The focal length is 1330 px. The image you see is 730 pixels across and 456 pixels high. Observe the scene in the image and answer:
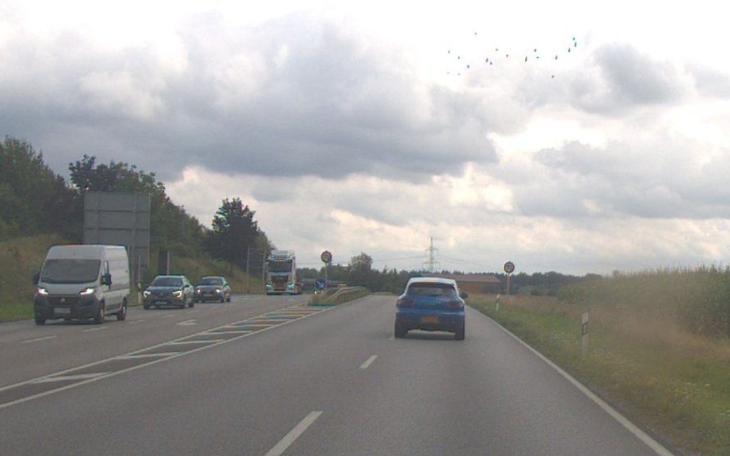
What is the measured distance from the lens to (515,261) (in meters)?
74.7

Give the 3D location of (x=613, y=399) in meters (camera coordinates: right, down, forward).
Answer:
(3.50, 2.30, 18.54)

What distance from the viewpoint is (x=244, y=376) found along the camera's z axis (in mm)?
21381

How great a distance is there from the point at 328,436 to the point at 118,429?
2288 mm

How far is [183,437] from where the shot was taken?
43.4 feet

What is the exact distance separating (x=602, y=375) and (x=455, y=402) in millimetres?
6703

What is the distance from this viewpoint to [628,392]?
1940 cm

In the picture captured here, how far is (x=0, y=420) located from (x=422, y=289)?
20.8 m

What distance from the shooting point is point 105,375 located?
21464 millimetres

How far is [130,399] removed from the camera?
17.3 meters

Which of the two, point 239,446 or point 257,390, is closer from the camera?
point 239,446

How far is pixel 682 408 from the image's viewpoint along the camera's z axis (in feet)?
55.2

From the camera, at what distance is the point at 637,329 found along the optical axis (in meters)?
39.5

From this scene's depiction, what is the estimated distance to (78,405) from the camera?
1668 cm

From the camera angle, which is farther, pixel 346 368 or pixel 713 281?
pixel 713 281

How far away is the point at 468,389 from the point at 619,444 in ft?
21.5

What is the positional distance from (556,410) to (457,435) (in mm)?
3310

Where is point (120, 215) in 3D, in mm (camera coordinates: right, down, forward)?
(-14280, -665, 80225)

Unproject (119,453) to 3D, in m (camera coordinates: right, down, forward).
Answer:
(-2.14, 1.89, 11.89)

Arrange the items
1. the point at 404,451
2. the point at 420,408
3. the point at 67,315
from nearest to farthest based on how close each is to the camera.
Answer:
the point at 404,451, the point at 420,408, the point at 67,315

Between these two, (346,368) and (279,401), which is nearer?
(279,401)

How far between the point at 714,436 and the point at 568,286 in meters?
59.0

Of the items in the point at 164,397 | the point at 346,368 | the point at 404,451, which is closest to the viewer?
the point at 404,451
